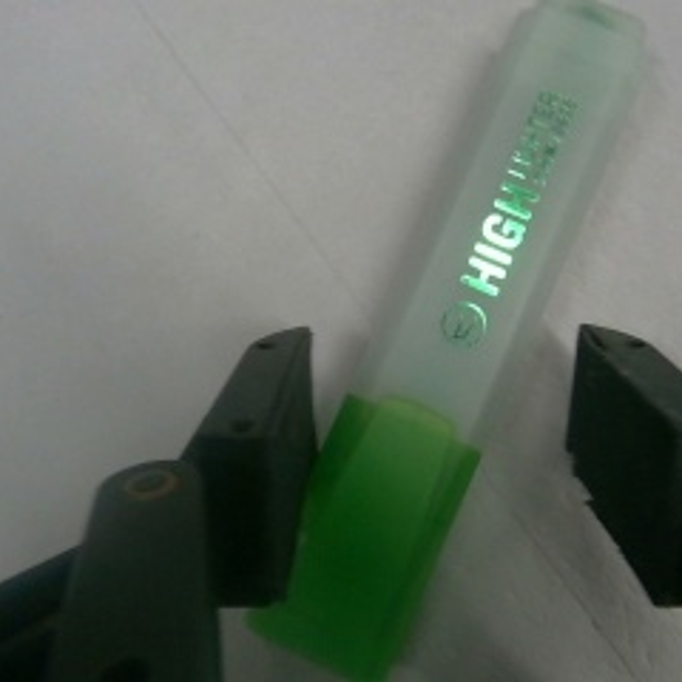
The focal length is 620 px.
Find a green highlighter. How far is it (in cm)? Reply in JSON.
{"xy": [396, 467], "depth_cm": 9.6}
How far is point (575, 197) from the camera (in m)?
0.108
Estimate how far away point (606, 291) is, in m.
0.114
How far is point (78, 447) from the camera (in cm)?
11.1
